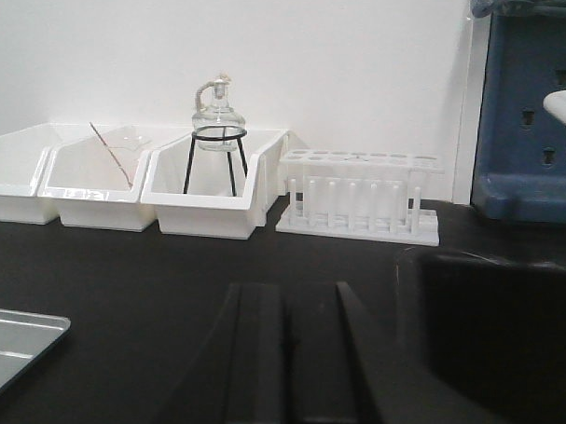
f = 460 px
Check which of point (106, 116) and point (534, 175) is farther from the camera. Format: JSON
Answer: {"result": "point (106, 116)"}
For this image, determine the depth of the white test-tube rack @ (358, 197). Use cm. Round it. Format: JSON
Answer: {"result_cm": 65}
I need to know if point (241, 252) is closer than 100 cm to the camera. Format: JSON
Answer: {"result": true}
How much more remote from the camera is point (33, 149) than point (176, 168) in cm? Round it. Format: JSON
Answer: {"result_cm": 14}
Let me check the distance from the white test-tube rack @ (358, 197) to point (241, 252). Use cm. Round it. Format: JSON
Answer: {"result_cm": 18}
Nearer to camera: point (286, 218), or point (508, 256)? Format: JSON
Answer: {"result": "point (508, 256)"}
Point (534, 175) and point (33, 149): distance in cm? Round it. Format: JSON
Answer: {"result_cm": 85}
